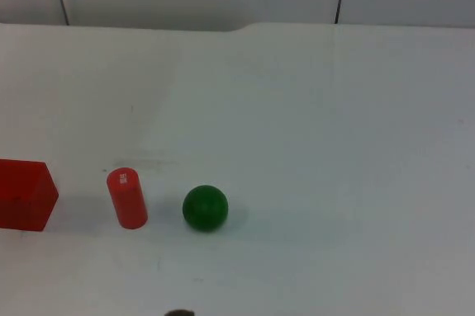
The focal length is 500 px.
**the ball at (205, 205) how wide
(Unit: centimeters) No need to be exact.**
Around 4 cm.

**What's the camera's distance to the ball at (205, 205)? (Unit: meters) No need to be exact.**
Around 0.46 m.

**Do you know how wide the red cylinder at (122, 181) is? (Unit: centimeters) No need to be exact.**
Around 3 cm.

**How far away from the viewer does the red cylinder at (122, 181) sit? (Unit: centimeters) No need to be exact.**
Around 45 cm.

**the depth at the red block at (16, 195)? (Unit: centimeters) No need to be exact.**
Around 45 cm.

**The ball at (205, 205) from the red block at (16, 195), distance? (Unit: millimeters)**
Around 170 mm.

